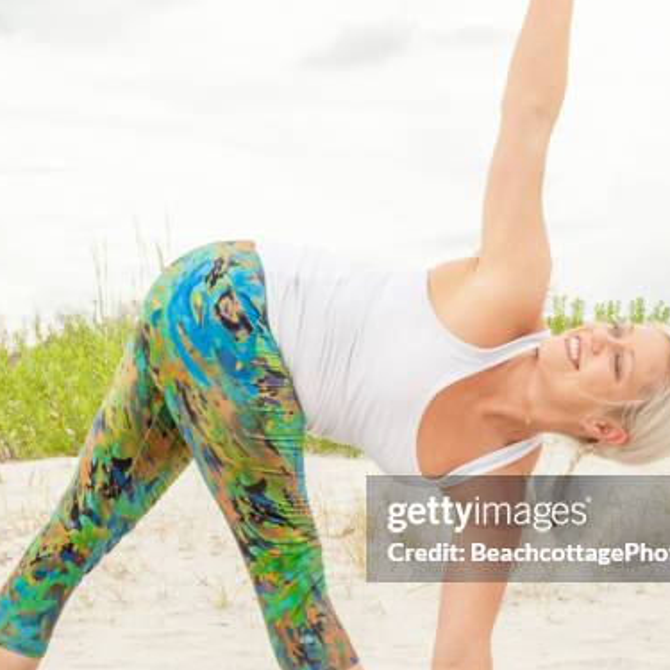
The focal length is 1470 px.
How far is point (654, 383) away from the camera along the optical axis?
3.06 meters

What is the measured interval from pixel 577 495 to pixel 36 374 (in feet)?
11.9

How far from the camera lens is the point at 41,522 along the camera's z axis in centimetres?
732

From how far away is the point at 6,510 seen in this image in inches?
295

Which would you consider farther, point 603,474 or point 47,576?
point 603,474

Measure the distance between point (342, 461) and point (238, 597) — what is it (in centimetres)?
248

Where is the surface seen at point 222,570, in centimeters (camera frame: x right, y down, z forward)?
(-52, 109, 680)

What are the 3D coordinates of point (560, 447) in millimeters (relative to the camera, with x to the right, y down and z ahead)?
(1314, 659, 8681)

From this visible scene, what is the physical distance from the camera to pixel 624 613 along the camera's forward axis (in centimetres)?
631

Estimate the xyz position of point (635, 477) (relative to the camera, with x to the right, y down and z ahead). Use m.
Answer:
(1.57, 0.75, 7.78)

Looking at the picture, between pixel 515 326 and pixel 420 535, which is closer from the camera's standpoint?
pixel 515 326

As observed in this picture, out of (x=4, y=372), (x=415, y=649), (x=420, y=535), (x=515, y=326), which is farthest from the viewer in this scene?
(x=4, y=372)

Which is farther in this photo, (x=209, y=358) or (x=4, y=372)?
(x=4, y=372)

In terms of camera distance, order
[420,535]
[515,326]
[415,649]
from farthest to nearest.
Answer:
[420,535] → [415,649] → [515,326]

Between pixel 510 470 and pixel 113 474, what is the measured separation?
95cm

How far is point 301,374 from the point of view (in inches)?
124

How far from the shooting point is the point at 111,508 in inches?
137

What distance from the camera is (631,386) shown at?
305 centimetres

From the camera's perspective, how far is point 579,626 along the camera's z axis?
613cm

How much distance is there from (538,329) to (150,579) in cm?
402

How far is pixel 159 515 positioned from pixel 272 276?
4.50m

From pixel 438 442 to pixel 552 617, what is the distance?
339cm

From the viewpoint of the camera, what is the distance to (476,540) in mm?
3158
